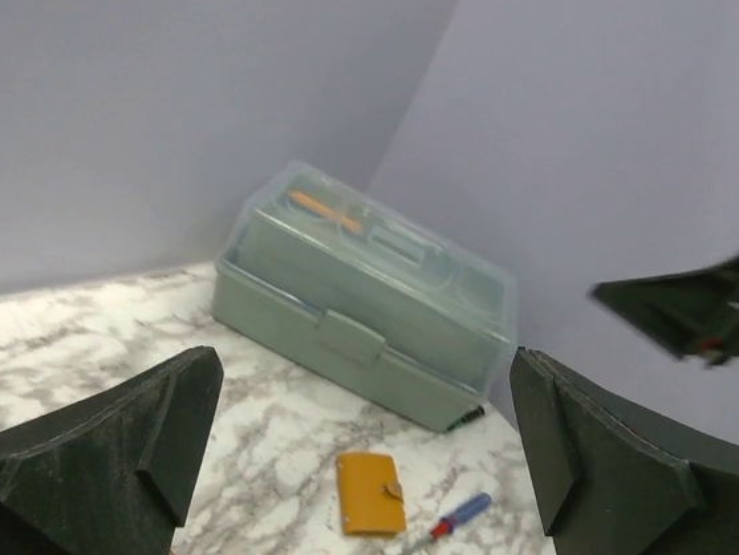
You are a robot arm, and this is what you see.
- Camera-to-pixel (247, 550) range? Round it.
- 0.55 m or so.
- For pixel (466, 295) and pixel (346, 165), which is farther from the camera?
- The farther one is pixel (346, 165).
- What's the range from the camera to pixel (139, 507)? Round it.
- Somewhere near 0.10 m.
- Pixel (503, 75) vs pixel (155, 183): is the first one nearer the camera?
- no
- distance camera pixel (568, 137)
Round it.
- Close to 0.78 m.
